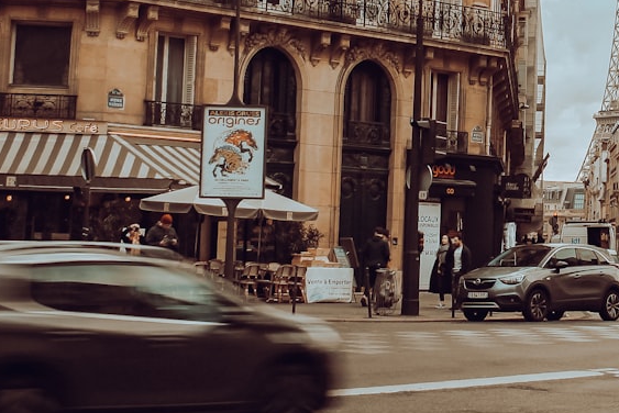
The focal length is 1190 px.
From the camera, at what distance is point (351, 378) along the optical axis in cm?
1301

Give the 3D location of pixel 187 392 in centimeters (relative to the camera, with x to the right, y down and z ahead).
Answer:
(-85, 131, 851)

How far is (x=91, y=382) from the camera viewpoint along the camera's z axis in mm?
7996

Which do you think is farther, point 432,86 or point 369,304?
point 432,86

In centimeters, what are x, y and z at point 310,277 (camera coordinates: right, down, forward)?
(3, 159, 2691)

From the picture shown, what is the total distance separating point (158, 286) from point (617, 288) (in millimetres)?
19243

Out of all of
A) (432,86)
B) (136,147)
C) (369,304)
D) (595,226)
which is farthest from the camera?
(595,226)

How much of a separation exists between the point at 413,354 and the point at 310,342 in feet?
23.6

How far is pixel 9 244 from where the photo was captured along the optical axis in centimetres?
822

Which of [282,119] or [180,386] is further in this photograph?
[282,119]

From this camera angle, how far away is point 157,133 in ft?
98.3

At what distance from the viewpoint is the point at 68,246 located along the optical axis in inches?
328

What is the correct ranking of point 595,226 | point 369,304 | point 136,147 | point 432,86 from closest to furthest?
1. point 369,304
2. point 136,147
3. point 432,86
4. point 595,226

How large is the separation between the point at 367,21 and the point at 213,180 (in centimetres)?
1302

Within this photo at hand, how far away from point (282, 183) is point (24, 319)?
80.6ft

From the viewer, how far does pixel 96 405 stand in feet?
26.3

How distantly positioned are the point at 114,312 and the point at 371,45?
1018 inches

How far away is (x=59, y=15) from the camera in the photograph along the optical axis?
2941cm

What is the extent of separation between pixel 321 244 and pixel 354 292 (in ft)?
8.88

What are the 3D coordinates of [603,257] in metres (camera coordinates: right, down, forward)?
(6.67, 1.17, 26.73)

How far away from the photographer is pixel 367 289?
85.2 feet

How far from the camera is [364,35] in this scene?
3279 centimetres
